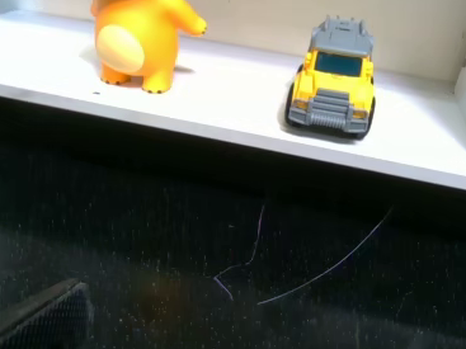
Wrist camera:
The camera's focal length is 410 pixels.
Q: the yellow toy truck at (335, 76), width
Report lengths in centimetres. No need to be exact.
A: 5 centimetres
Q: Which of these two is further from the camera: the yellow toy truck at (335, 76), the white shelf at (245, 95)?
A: the white shelf
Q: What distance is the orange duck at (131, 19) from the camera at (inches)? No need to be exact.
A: 12 inches
